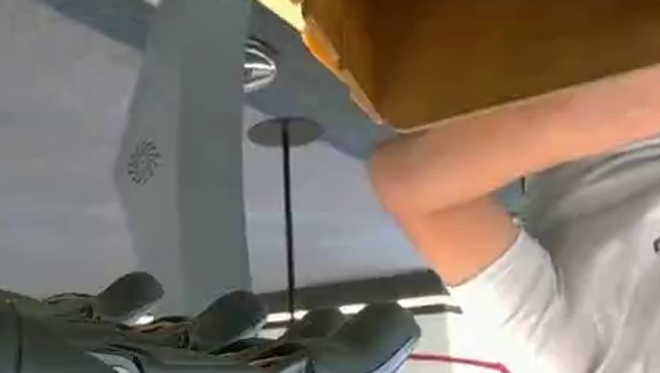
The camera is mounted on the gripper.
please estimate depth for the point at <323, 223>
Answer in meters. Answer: 3.976 meters
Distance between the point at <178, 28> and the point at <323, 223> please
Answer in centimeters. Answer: 268.8 centimeters
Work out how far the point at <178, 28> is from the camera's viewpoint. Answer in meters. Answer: 1.357 meters
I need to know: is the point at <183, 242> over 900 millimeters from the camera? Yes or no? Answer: yes
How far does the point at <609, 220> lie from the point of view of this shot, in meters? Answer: 0.775 meters
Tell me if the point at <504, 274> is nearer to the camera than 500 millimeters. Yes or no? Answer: no
